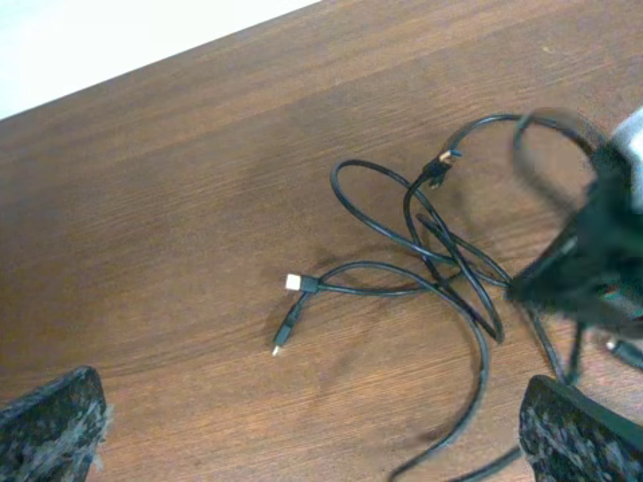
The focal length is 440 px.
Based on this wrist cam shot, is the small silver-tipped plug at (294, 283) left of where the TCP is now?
yes
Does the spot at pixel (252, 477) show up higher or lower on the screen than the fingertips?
lower
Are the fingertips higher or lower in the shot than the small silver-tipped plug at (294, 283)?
lower
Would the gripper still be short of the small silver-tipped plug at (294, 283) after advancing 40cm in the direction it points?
no
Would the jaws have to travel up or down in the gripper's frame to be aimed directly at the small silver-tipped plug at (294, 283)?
down
